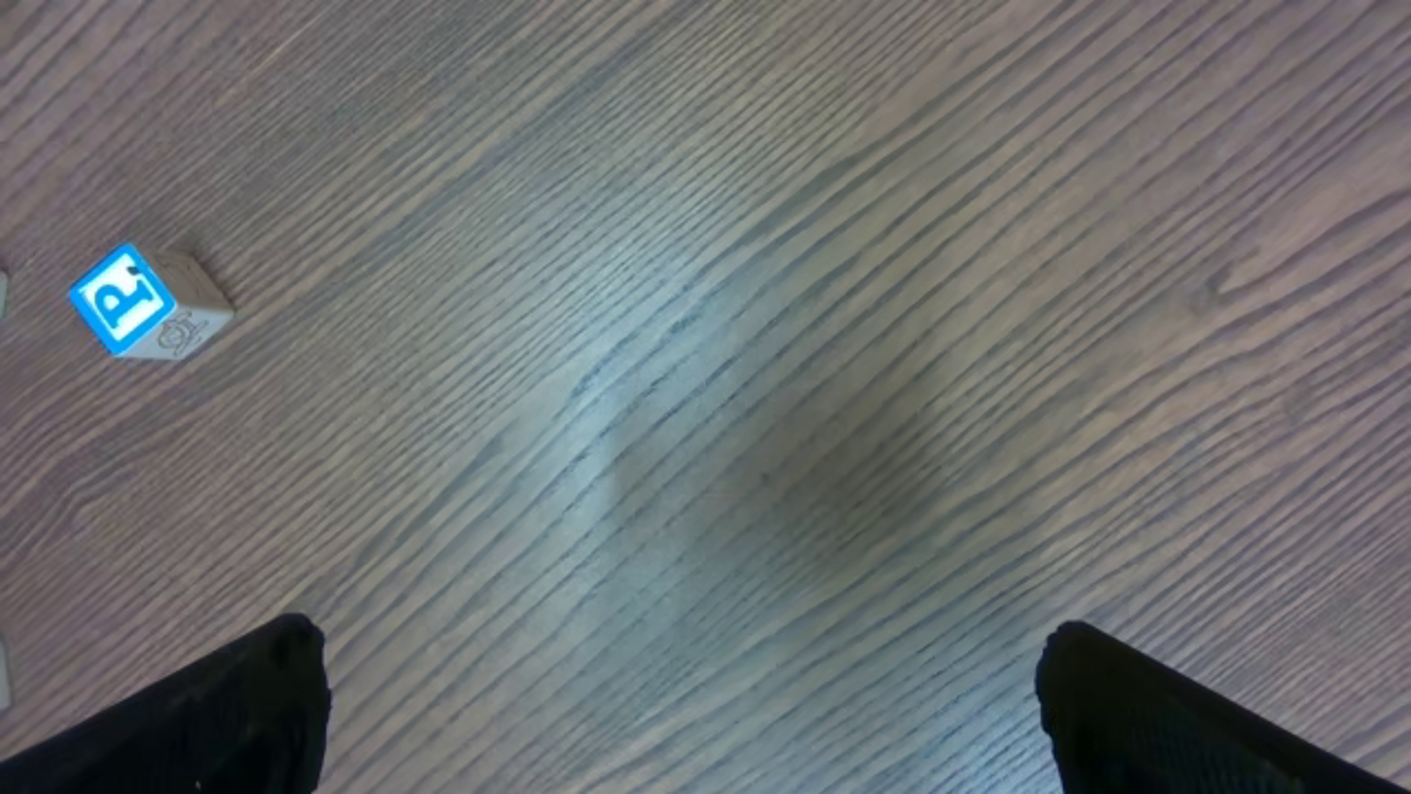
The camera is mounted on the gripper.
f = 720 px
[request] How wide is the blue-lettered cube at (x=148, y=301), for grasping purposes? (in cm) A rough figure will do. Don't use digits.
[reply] Four centimetres
